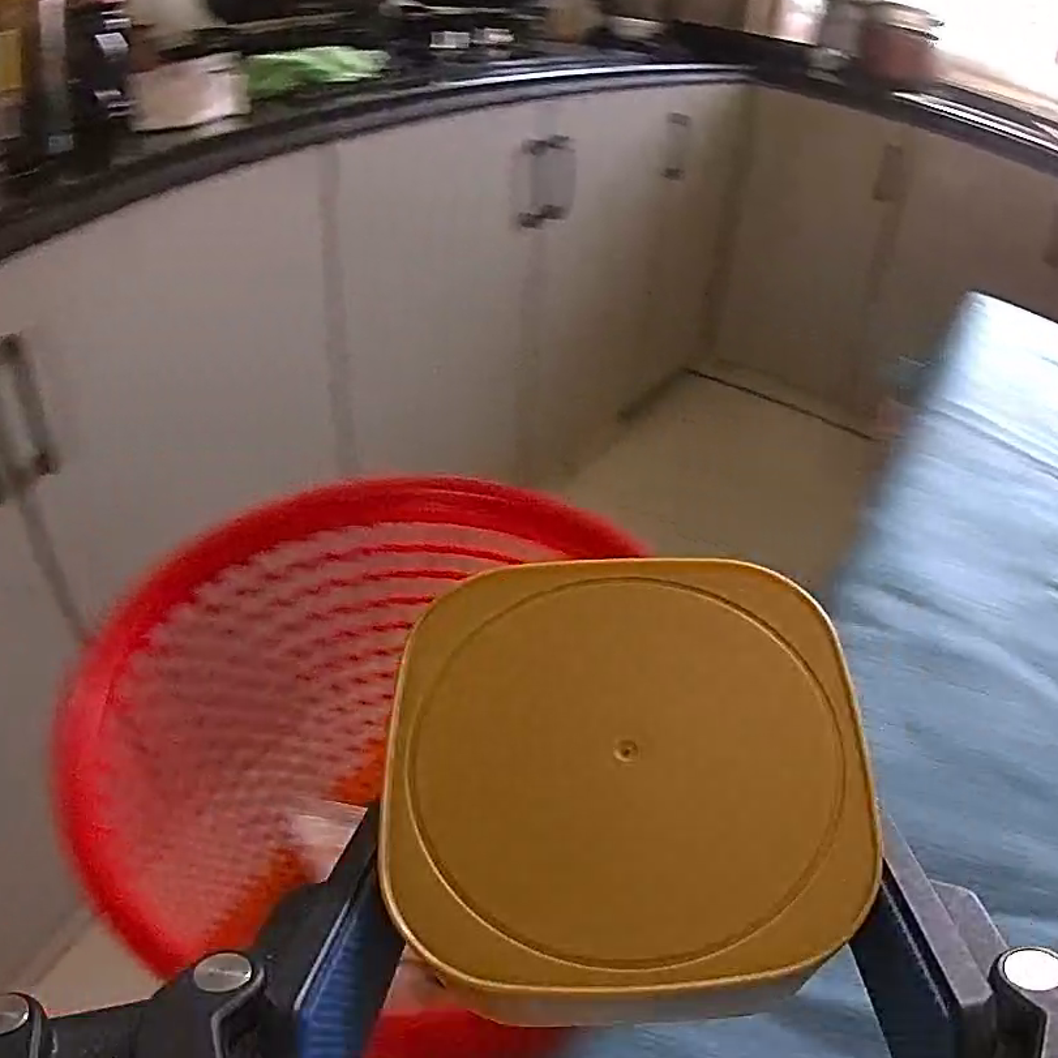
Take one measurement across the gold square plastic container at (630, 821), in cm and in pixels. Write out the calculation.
True span ≈ 6.2 cm
Opposite edges: (384, 798), (871, 784)
Span in the image = √((871 - 384)² + (798 - 784)²) = 487 px
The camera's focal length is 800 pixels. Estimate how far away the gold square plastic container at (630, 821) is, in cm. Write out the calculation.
Depth = focal length · true span / span in the image = 800 · 6.2 / 487 = 10.2 cm
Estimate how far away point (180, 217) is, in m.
0.547
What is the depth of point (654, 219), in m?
1.327
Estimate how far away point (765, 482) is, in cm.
158.5
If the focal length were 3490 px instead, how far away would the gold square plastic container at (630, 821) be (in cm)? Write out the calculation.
Depth = focal length · true span / span in the image = 3490 · 6.2 / 487 = 44.4 cm
